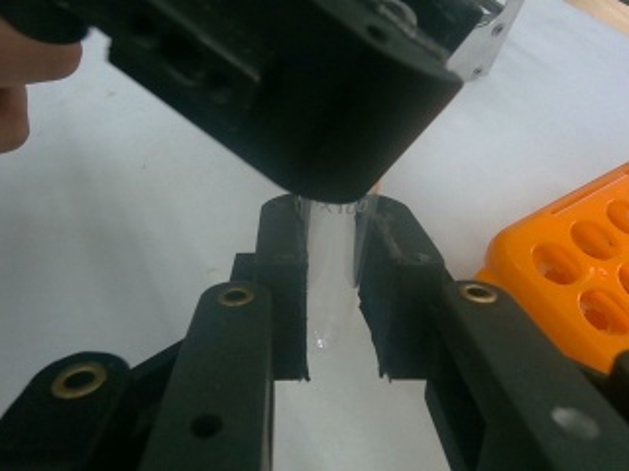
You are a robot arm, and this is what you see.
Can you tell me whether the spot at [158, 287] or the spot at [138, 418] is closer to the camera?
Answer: the spot at [138, 418]
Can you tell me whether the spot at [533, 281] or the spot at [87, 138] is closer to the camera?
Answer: the spot at [533, 281]
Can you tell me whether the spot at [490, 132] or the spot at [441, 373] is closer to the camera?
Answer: the spot at [441, 373]
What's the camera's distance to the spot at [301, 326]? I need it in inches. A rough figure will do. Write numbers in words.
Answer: three inches
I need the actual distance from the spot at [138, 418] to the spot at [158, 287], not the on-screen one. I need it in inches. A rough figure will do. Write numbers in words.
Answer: five inches
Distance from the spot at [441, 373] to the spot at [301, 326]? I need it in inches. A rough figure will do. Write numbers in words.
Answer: one inch
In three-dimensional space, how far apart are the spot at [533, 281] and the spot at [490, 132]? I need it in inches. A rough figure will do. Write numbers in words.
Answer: six inches
